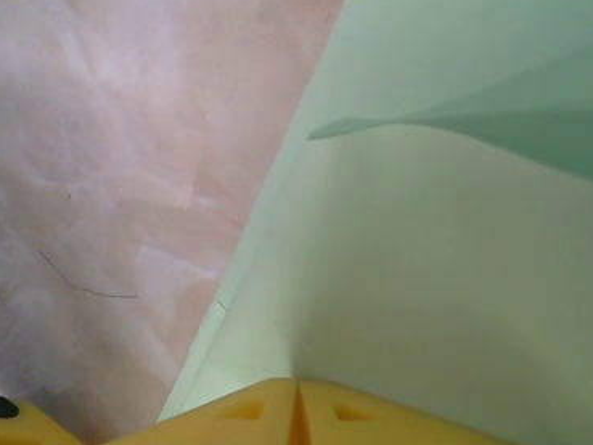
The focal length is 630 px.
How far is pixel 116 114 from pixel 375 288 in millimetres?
55

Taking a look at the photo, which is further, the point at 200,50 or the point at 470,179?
the point at 200,50

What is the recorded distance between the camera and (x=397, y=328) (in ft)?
0.255

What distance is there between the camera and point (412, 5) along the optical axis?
63 mm

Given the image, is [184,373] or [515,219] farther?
[184,373]

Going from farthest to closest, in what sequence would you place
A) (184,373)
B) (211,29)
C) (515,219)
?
1. (184,373)
2. (211,29)
3. (515,219)

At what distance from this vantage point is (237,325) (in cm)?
10.1

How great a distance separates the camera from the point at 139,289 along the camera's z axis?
118mm

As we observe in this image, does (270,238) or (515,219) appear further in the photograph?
(270,238)

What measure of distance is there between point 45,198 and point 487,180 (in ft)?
0.324

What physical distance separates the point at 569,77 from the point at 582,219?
0.013m

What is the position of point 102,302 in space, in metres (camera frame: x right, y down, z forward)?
(-0.039, 0.016, 0.129)

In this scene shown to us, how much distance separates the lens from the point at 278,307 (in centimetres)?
9.3

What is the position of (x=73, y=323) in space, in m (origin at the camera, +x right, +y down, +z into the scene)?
(-0.049, 0.022, 0.141)

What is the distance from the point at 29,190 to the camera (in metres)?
0.136

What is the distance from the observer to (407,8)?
0.063m

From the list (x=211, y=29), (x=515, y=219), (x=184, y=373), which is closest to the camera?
(x=515, y=219)

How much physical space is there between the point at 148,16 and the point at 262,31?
0.024 metres

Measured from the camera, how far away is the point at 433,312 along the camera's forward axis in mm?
73

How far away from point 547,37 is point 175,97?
0.056 metres

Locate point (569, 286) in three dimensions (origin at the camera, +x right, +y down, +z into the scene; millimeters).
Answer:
(26, 6, 61)

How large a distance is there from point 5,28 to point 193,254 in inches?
2.48

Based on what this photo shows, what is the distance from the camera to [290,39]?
76 mm
